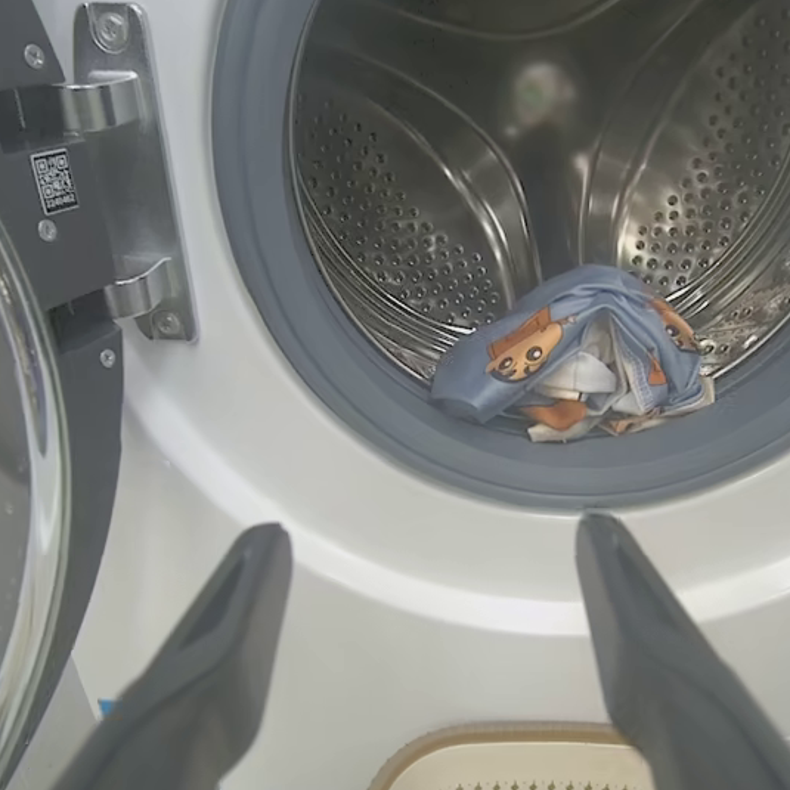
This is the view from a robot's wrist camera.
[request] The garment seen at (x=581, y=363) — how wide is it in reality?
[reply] 8.8 centimeters
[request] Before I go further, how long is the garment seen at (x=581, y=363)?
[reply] 14.6 centimeters
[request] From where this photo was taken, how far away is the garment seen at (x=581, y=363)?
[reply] 40.4 centimeters
